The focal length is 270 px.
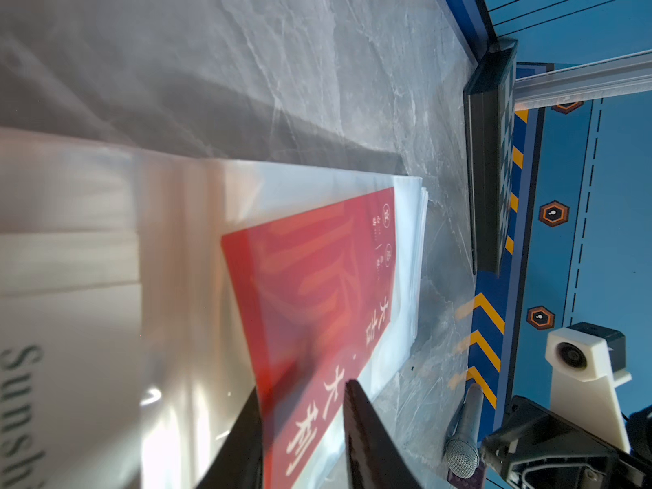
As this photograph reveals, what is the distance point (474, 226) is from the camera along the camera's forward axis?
1.530 feet

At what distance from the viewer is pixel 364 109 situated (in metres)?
0.176

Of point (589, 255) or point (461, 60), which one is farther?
point (589, 255)

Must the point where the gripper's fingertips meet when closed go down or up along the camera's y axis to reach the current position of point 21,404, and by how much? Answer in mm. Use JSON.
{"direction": "up", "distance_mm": 19}

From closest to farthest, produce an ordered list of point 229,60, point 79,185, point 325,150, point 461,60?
1. point 79,185
2. point 229,60
3. point 325,150
4. point 461,60

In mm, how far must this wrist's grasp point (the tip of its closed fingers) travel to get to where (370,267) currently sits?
83

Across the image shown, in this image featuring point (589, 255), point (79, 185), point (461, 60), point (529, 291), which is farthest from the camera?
point (529, 291)

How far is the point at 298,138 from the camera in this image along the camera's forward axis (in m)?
0.132

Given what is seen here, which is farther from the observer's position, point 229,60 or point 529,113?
point 529,113

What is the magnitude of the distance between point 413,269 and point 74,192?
237 millimetres

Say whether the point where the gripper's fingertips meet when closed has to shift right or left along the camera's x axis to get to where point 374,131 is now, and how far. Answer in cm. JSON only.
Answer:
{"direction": "right", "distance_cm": 3.8}

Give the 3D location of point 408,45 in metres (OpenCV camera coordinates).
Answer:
(0.065, -0.147, 0.218)

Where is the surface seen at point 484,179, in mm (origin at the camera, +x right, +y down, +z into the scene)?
(229, -88, 411)

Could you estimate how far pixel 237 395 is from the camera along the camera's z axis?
0.092m

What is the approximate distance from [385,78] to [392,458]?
8.03 inches

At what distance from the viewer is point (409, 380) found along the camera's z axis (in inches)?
11.98

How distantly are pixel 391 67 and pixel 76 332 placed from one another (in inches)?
8.76

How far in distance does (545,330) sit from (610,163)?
0.308 metres

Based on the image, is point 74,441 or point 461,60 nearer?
point 74,441

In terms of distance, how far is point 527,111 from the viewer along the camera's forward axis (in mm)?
565

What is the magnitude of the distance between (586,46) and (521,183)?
0.721 feet

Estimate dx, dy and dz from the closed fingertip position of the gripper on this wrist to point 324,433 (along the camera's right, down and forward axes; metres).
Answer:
(0.004, 0.040, 0.043)

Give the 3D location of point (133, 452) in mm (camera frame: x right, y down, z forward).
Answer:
(-50, 51, 69)

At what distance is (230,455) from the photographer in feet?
0.204

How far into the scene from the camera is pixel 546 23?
1.243 ft

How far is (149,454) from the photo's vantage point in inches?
2.87

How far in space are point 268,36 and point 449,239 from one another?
332 mm
